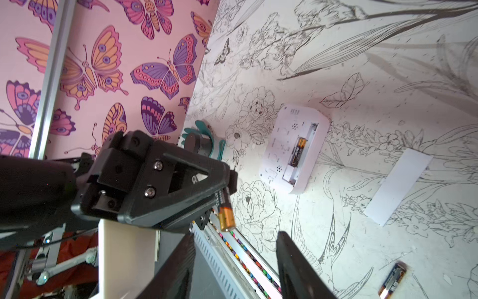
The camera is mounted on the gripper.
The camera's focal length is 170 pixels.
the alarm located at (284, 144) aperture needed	8.6 cm.
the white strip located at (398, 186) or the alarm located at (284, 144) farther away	The alarm.
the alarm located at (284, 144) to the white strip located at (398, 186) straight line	15.0 cm.
